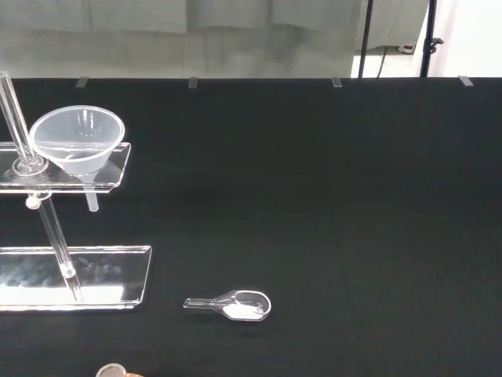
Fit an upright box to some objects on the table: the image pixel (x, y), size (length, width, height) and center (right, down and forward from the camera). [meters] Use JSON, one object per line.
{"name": "clear plastic scoop", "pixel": [234, 305], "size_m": [0.104, 0.031, 0.015], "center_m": [-0.029, 0.145, 0.584]}

